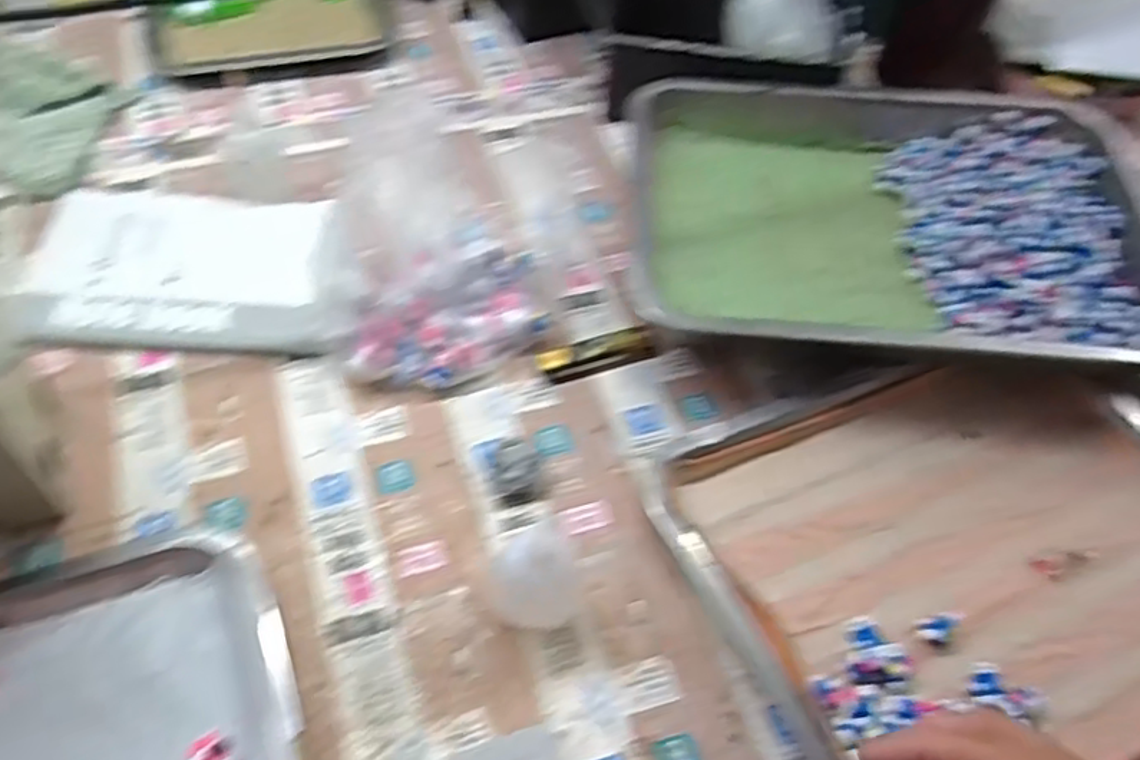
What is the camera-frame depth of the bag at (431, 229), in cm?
50.4
